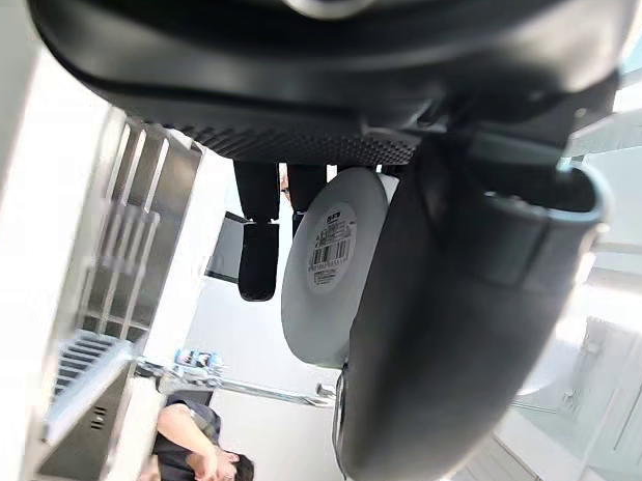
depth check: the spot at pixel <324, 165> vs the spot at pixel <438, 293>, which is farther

The spot at pixel <324, 165> is the farther one.

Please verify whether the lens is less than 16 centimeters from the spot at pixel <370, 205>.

Yes.

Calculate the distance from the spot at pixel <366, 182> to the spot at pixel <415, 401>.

Looks like 6.2 centimeters.

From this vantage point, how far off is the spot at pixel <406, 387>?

I'd estimate 5.9 centimeters.

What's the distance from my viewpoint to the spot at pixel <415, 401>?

Close to 6.0 centimeters.

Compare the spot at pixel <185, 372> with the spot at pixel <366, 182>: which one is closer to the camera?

Closer: the spot at pixel <366, 182>

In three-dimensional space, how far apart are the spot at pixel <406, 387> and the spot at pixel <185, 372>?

It's about 66.7 centimeters.

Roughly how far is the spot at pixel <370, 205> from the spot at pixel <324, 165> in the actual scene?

roughly 3.9 centimeters

